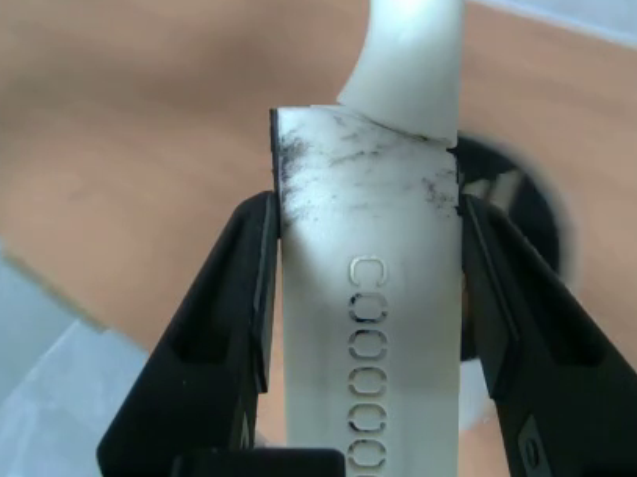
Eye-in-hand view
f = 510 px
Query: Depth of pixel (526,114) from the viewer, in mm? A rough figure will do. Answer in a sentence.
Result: From the viewpoint of this photo, pixel (526,114) is 583 mm away.
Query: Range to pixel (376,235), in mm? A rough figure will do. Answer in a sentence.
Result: The depth of pixel (376,235) is 140 mm.
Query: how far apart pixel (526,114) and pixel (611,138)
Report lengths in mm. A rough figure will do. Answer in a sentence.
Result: Going straight from pixel (526,114) to pixel (611,138) covers 94 mm.
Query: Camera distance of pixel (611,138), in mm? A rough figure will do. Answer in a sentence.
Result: Pixel (611,138) lies at roughly 548 mm from the camera.
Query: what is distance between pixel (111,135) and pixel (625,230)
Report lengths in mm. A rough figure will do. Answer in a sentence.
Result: The vector from pixel (111,135) to pixel (625,230) has a length of 604 mm.
